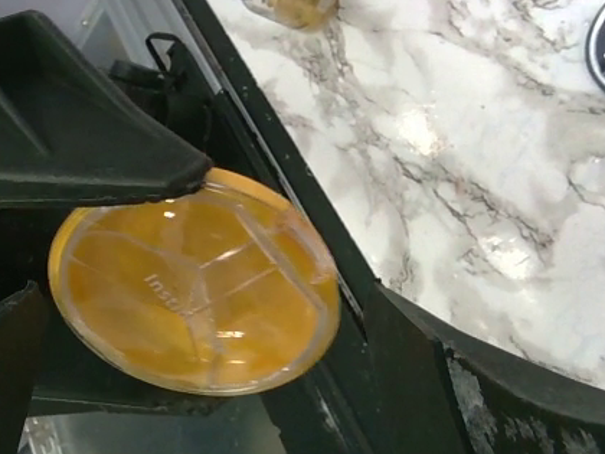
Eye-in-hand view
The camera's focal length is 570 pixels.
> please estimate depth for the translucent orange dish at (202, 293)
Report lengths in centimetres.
15.3 cm.
